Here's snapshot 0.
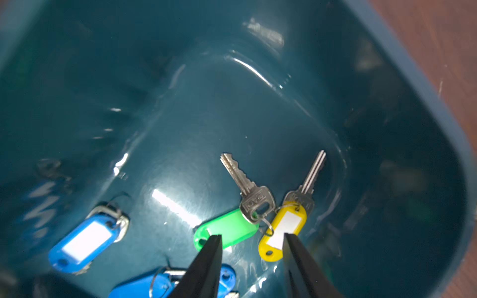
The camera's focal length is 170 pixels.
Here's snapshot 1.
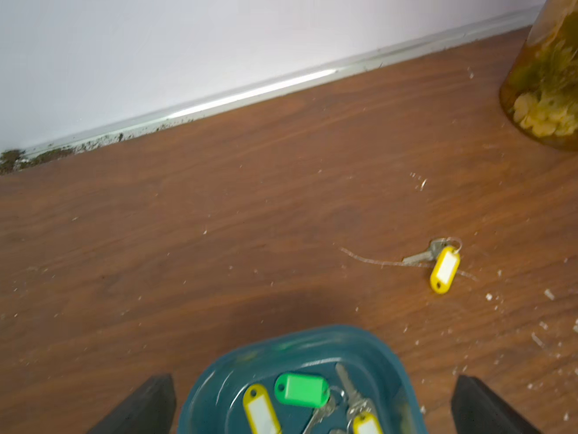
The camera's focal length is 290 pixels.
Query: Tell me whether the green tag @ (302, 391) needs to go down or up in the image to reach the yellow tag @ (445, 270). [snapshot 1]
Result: Up.
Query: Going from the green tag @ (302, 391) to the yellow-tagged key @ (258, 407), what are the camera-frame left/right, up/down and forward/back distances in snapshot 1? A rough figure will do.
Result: Left by 0.04 metres, then down by 0.01 metres, then back by 0.01 metres.
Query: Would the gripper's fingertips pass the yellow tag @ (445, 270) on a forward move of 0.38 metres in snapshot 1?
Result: Yes.
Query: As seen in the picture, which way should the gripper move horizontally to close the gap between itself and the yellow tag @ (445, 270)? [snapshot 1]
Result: Right.
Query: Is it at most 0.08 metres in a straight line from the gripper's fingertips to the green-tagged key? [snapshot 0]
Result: Yes.
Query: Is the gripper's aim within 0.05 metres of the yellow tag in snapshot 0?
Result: Yes.
